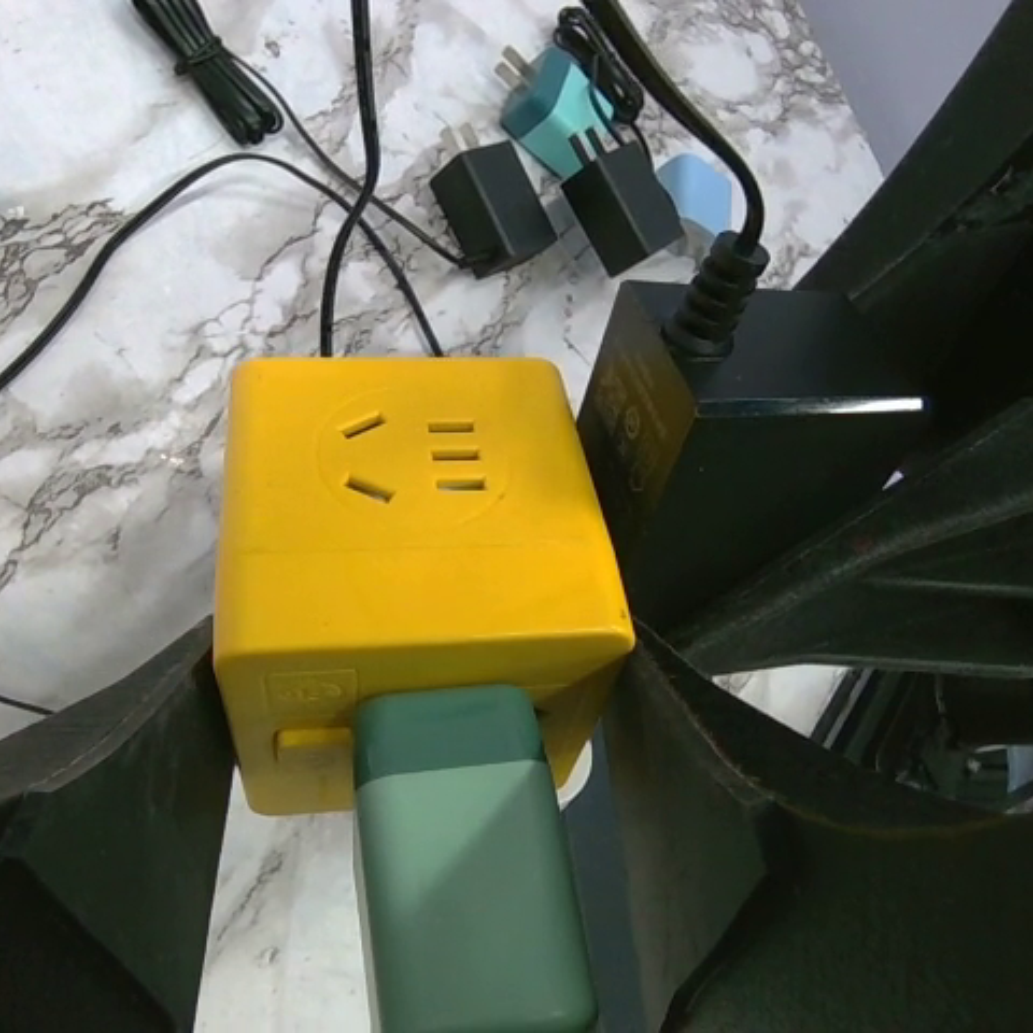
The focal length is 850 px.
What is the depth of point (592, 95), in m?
0.40
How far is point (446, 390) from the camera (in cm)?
14.3
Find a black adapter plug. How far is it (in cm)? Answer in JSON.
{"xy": [483, 188], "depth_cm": 35.3}
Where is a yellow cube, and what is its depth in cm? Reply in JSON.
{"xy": [416, 539], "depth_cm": 12.2}
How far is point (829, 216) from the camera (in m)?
0.57
